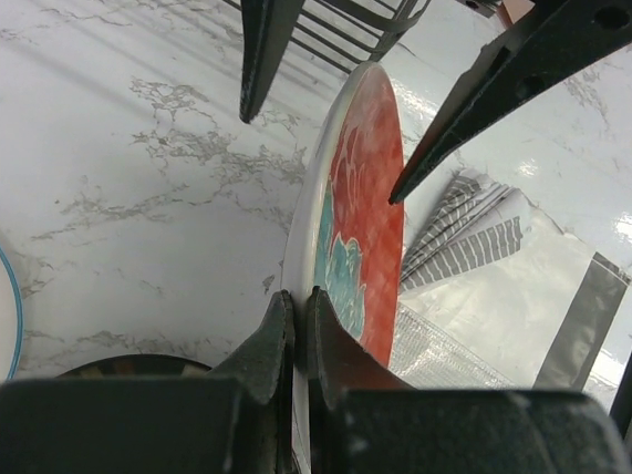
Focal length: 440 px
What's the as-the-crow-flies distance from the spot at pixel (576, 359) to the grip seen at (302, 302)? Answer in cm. I'd say 32.9 cm.
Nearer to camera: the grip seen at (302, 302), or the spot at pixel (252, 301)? The grip seen at (302, 302) is closer.
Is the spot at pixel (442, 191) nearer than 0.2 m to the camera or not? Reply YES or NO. NO
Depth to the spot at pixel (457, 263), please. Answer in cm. Close to 33.9 cm.
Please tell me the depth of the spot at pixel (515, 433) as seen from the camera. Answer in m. Close to 0.032 m.
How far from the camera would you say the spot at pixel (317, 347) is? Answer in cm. It's roughly 9.4 cm from the lens.
